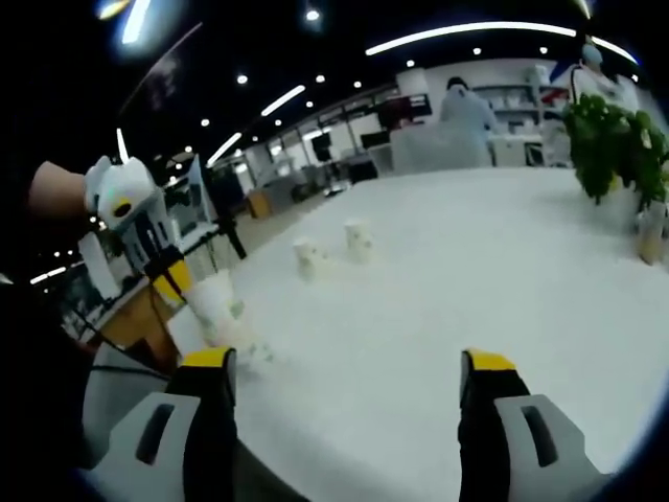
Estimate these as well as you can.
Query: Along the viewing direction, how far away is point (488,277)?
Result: 28.4 centimetres
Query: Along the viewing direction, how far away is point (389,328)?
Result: 27.3 centimetres
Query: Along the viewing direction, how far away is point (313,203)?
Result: 496.8 centimetres
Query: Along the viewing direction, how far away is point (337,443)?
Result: 15.4 centimetres
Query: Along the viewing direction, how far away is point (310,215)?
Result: 92.0 centimetres
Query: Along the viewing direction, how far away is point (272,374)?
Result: 25.4 centimetres
